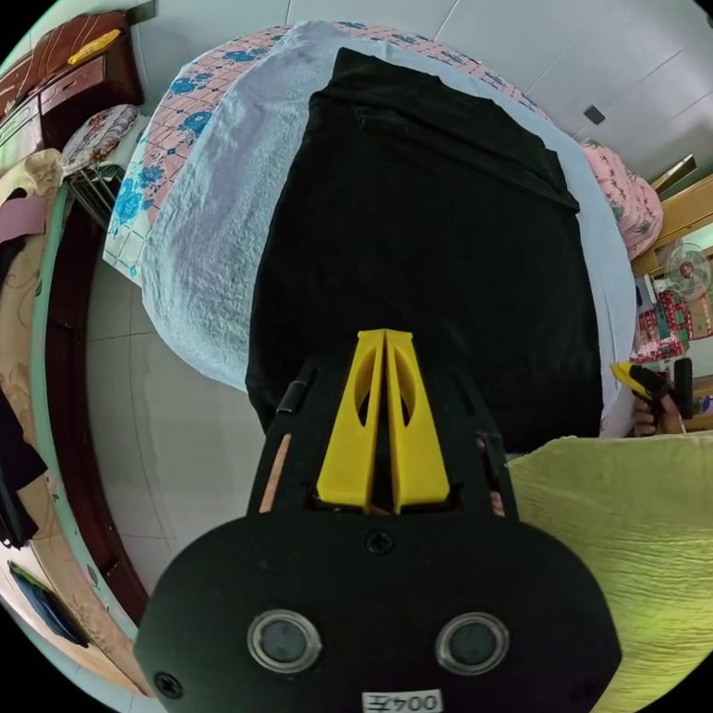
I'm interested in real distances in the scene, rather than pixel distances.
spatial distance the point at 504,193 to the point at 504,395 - 49.1 cm
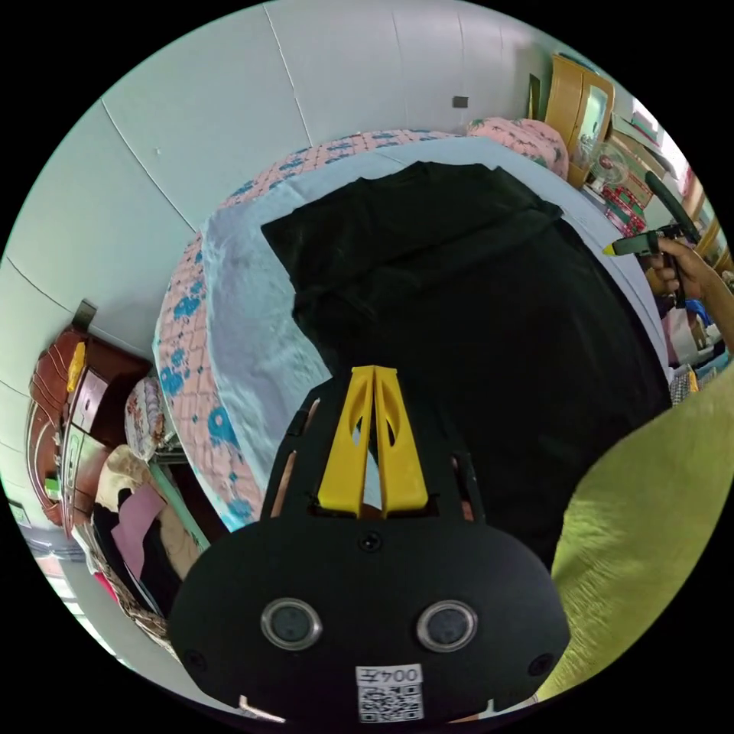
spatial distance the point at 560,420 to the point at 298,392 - 46.6 cm
